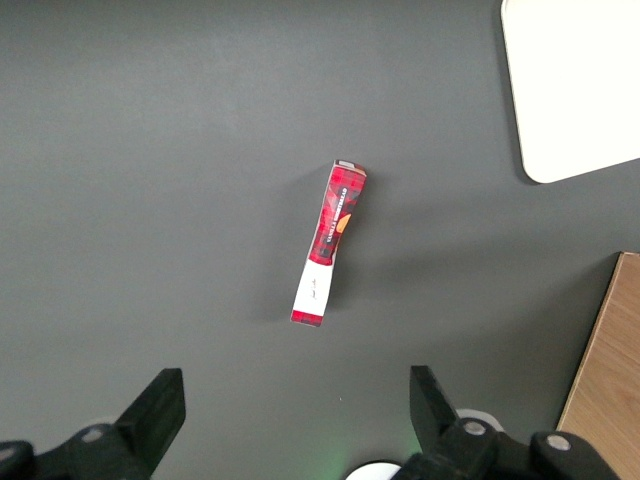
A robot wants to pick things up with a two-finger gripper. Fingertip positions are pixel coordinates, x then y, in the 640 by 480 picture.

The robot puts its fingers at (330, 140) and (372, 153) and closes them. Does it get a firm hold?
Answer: No

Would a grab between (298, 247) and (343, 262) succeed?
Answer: Yes

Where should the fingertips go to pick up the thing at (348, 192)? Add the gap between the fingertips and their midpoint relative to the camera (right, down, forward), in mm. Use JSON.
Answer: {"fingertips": [[303, 240], [342, 251]], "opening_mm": 54, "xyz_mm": [0, 1, 510]}

